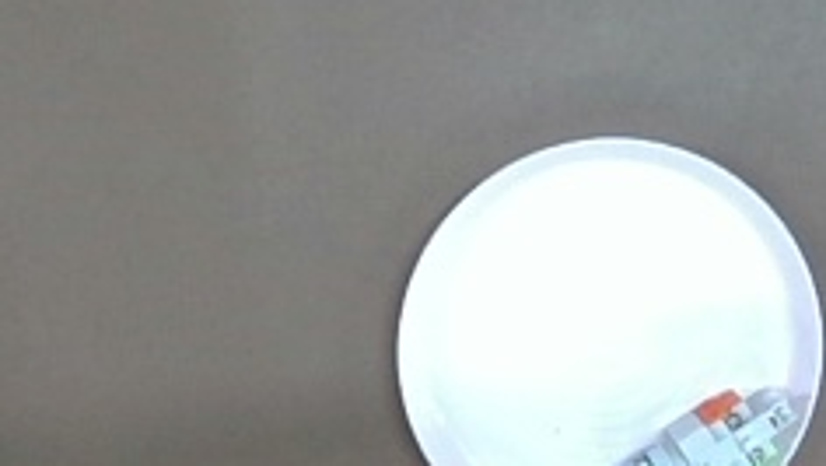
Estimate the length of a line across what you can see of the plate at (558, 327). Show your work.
Real size: about 18.7 cm
Edges: (397, 350), (824, 350)
Size in the image = 824 - 397 = 427 px
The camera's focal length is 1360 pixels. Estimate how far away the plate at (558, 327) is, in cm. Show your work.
Depth = focal length * real size / size in the image = 1360 * 18.7 / 427 = 59.6 cm
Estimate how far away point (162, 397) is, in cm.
61.9
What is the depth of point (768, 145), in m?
0.59
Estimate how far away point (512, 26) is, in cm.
58.7
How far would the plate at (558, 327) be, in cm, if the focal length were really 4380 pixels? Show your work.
Depth = focal length * real size / size in the image = 4380 * 18.7 / 427 = 191.8 cm
